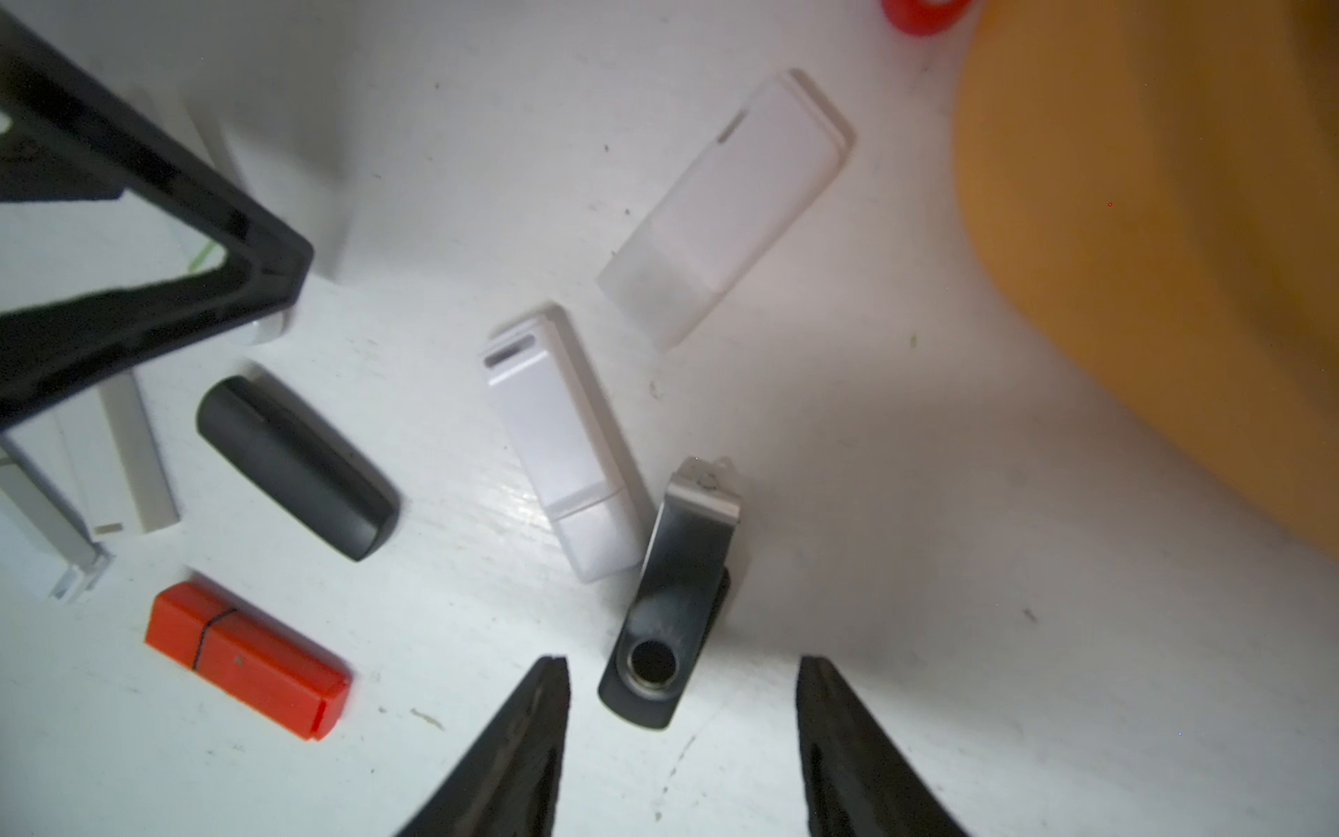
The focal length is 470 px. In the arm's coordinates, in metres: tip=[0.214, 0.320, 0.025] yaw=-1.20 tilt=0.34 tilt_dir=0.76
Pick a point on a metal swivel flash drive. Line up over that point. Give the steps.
Metal swivel flash drive: pixel (674, 587)
Where the gripper would land: (677, 654)
Error right in the image: about -0.001 m
Error up in the image: about 0.015 m
Image right, in the arm's axes = (cos(yaw), sin(yaw)) = (cos(-1.20), sin(-1.20)) = (0.362, -0.932)
Image up, in the arm's axes = (-sin(yaw), cos(yaw)) = (0.932, 0.362)
Move = error right * image right + error up * image up = -0.001 * (0.362, -0.932) + 0.015 * (0.932, 0.362) = (0.014, 0.006) m
New position = tip + move = (0.214, 0.320) + (0.014, 0.006) = (0.228, 0.326) m
Length of the move = sqrt(0.014^2 + 0.006^2) = 0.015 m
Lined up to begin with (within 0.02 m)? 0.015 < 0.02, so yes
